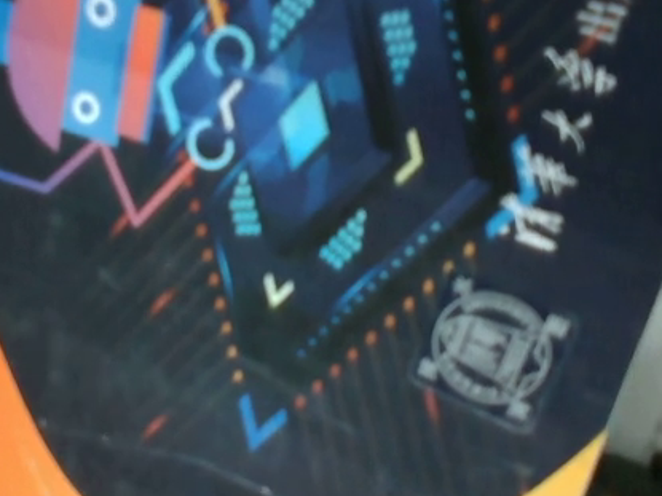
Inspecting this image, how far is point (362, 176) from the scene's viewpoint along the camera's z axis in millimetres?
102

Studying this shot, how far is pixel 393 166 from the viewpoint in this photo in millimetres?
101

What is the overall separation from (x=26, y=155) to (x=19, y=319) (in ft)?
0.07

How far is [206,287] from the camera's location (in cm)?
10.9

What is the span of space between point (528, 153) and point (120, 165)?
0.04 meters

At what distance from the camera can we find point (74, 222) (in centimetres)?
11.0

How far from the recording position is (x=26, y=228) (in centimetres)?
11.2

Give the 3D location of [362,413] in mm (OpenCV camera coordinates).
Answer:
(4, 19, 110)

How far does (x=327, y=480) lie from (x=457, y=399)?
0.02 metres

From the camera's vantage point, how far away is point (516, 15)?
9.5 cm

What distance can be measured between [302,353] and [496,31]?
0.132 feet

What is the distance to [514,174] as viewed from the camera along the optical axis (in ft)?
0.33

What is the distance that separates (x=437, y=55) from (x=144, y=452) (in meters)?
0.06

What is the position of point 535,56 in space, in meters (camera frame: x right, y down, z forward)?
(0.020, -0.018, 0.096)

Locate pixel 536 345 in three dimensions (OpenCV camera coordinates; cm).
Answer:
(2.2, 1.0, 10.4)

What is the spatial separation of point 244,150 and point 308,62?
0.01m

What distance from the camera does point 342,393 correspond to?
4.31 inches

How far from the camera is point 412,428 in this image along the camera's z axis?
109 mm
